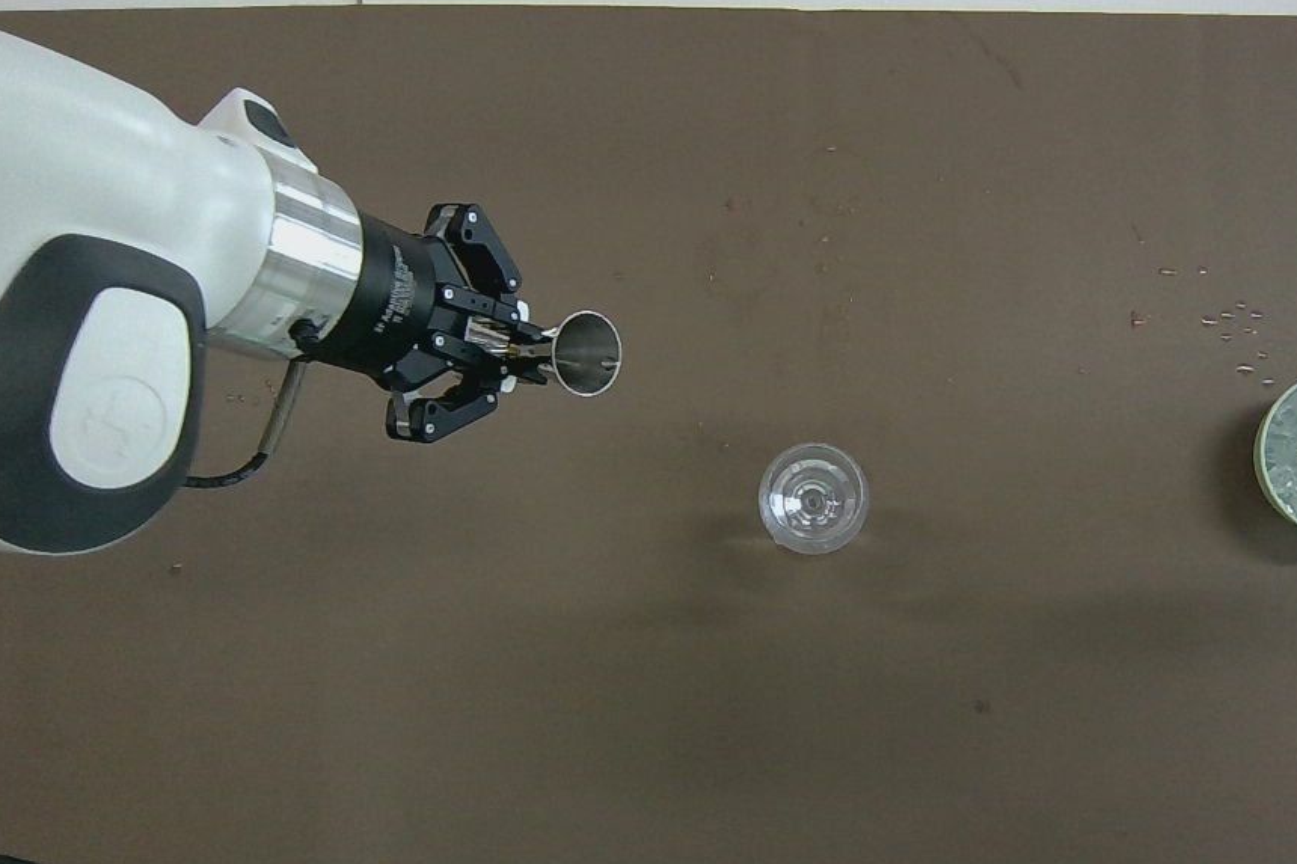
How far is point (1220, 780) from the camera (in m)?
0.827
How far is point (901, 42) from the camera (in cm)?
89.3
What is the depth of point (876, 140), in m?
0.887
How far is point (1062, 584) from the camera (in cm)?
84.4
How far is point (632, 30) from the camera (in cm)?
89.2
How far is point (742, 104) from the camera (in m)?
0.888
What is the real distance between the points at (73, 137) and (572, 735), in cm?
59.9
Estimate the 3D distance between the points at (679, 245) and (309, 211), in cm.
46.5
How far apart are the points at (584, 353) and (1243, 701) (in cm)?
60.1
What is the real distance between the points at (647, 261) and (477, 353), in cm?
33.8
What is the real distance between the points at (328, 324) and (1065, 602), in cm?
60.9
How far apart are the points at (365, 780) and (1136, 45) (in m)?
0.884
